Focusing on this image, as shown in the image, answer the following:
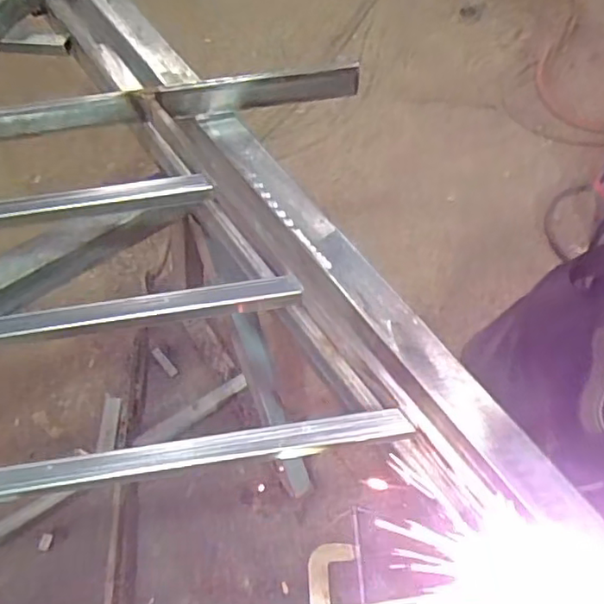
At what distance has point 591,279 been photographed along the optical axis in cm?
46.8

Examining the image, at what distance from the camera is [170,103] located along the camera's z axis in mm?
608

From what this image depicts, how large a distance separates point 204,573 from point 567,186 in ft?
3.96

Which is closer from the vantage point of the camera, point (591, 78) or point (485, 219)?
point (485, 219)

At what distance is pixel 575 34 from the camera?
181.3cm

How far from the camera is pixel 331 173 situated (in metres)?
1.62

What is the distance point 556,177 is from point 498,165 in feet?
0.47

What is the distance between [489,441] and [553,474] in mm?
48

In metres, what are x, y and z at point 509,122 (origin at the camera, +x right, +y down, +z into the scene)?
(0.553, -0.480, 1.631)

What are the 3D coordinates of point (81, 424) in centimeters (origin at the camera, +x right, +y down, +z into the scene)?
(-49.1, 27.1, 135.6)

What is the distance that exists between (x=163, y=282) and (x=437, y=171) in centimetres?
76.7

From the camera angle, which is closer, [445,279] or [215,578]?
[215,578]

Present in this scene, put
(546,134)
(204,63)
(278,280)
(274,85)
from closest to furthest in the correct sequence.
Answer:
(278,280) < (274,85) < (546,134) < (204,63)

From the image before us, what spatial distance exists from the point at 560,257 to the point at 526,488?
113.0 centimetres

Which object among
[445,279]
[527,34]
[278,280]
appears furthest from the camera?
[527,34]

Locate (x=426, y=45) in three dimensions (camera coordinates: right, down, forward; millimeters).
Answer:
(366, -755, 1784)

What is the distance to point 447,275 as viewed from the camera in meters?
1.47

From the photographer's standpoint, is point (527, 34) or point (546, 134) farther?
point (527, 34)

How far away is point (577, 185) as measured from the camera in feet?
4.97

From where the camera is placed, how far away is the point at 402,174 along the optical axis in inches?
63.38

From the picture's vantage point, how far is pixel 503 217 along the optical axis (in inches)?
58.63

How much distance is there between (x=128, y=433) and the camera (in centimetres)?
126.7

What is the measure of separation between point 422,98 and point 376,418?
4.632 feet
